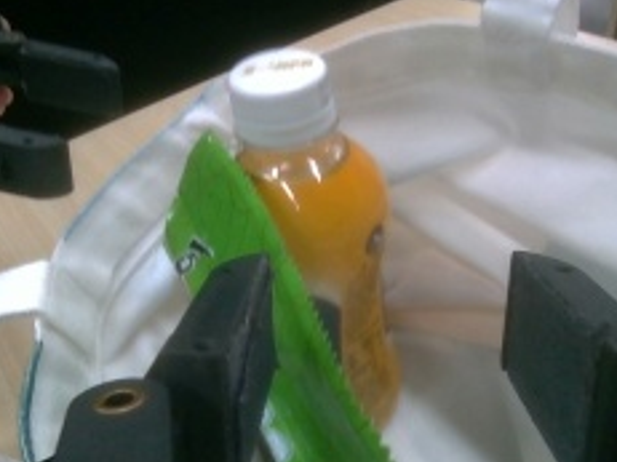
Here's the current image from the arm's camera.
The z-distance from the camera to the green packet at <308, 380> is 12 centimeters.
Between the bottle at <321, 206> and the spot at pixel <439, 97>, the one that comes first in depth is the bottle at <321, 206>.
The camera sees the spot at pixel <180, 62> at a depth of 127 centimeters.
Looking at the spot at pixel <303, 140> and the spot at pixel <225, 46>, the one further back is the spot at pixel <225, 46>.
